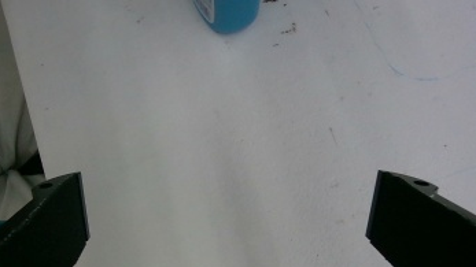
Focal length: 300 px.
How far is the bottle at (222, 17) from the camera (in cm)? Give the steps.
Real size ~ 4.4 cm
Endpoints: (202, 17), (255, 17)
Size in the image = 255 - 202 = 53 px
Distance = focal length * real size / size in the image = 300 * 4.4 / 53 = 24.9 cm
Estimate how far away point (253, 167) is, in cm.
24.1
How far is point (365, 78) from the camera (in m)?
0.241
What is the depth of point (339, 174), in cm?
23.4
